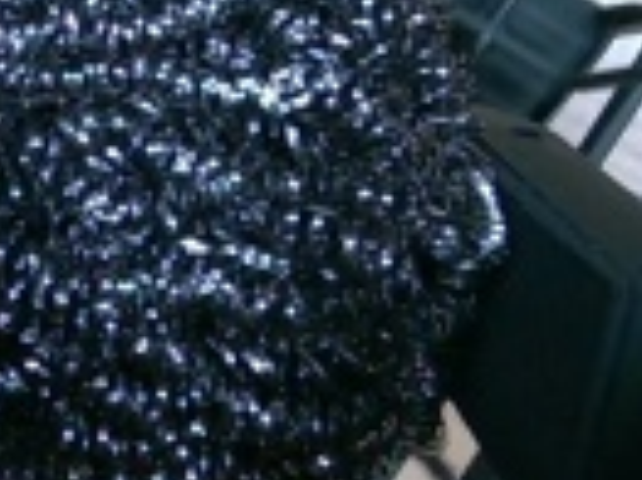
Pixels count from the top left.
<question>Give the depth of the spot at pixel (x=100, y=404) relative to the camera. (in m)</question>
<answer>About 0.071 meters.</answer>
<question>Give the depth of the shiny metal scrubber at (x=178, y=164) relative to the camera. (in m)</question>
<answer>About 0.069 meters.</answer>
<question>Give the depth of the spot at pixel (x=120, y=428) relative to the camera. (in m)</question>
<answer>About 0.072 meters.</answer>
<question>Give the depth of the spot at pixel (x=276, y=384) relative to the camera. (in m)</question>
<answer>About 0.073 meters.</answer>
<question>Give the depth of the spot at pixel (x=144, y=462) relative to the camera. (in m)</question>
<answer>About 0.073 meters.</answer>
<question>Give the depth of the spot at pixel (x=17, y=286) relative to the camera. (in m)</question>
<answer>About 0.069 meters.</answer>
